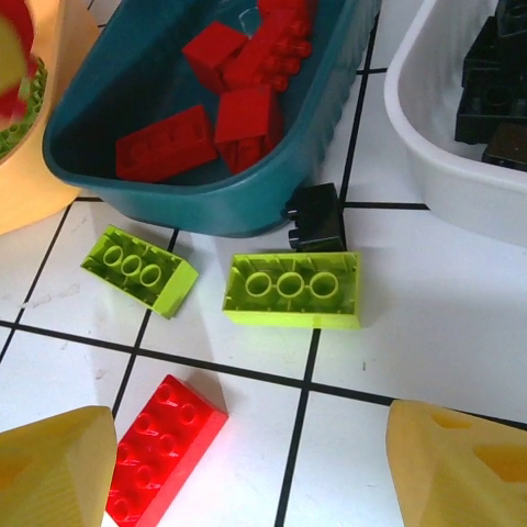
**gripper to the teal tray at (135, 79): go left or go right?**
Left, no doubt.

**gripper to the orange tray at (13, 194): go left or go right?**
Left, no doubt.

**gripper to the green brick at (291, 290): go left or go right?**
Right, no doubt.

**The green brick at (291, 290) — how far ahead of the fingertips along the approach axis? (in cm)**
Approximately 11.5 centimetres.

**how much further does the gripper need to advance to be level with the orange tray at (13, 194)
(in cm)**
20.4 centimetres ahead.

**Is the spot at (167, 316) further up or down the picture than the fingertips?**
In the picture, the spot at (167, 316) appears further up.

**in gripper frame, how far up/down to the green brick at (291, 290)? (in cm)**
It's 3.1 centimetres down in the gripper's frame.

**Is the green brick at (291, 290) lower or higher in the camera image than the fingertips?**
The green brick at (291, 290) is higher in the camera image.

